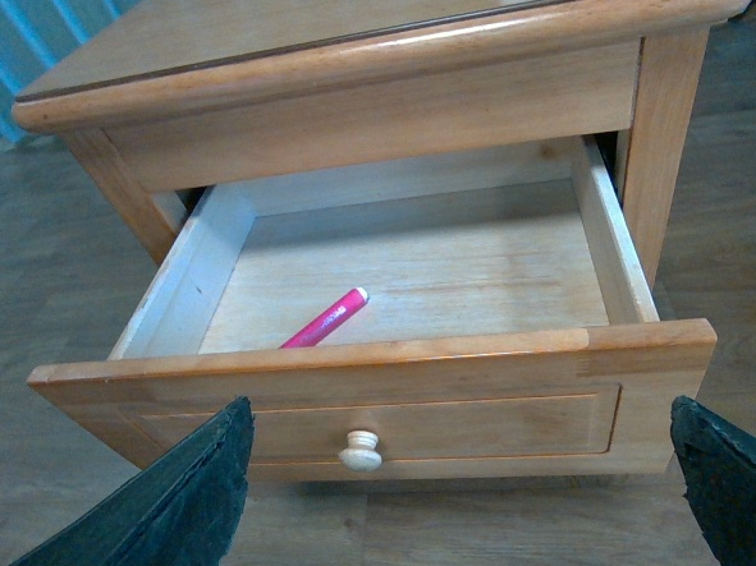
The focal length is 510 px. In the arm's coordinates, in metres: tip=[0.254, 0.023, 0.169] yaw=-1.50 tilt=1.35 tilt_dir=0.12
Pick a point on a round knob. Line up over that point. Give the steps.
Round knob: pixel (361, 452)
Where the gripper would land: below the picture
Gap right in the picture ≈ -0.073 m
Gap up in the picture ≈ 0.092 m
Picture right, in the arm's axes = (cos(yaw), sin(yaw)) = (cos(-1.50), sin(-1.50)) = (0.071, -0.997)
Picture up, in the arm's axes = (-sin(yaw), cos(yaw)) = (0.997, 0.071)
Move = gap right * picture right + gap up * picture up = -0.073 * (0.071, -0.997) + 0.092 * (0.997, 0.071) = (0.087, 0.079) m
Goal = tip + move = (0.254, 0.023) + (0.087, 0.079) = (0.341, 0.102) m
Distance to move = sqrt(0.087^2 + 0.079^2) = 0.118 m
Lined up to begin with (within 0.02 m)? 0.118 >= 0.02, so no
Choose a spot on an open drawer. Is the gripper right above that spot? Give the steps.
Open drawer: pixel (385, 424)
Where the gripper would land: below the picture
Gap right in the picture ≈ -0.059 m
Gap up in the picture ≈ 0.107 m
Picture right, in the arm's axes = (cos(yaw), sin(yaw)) = (cos(-1.50), sin(-1.50)) = (0.071, -0.997)
Picture up, in the arm's axes = (-sin(yaw), cos(yaw)) = (0.997, 0.071)
Move = gap right * picture right + gap up * picture up = -0.059 * (0.071, -0.997) + 0.107 * (0.997, 0.071) = (0.102, 0.066) m
Goal = tip + move = (0.254, 0.023) + (0.102, 0.066) = (0.356, 0.089) m
Distance to move = sqrt(0.102^2 + 0.066^2) = 0.121 m
Lined up (within 0.02 m)? 0.121 >= 0.02, so no
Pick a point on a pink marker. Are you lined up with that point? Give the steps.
Pink marker: pixel (326, 318)
Where the gripper would land: below the picture
Gap right in the picture ≈ -0.120 m
Gap up in the picture ≈ 0.231 m
Picture right, in the arm's axes = (cos(yaw), sin(yaw)) = (cos(-1.50), sin(-1.50)) = (0.071, -0.997)
Picture up, in the arm's axes = (-sin(yaw), cos(yaw)) = (0.997, 0.071)
Move = gap right * picture right + gap up * picture up = -0.120 * (0.071, -0.997) + 0.231 * (0.997, 0.071) = (0.222, 0.136) m
Goal = tip + move = (0.254, 0.023) + (0.222, 0.136) = (0.476, 0.159) m
Distance to move = sqrt(0.222^2 + 0.136^2) = 0.260 m
Lined up (within 0.02 m)? 0.260 >= 0.02, so no
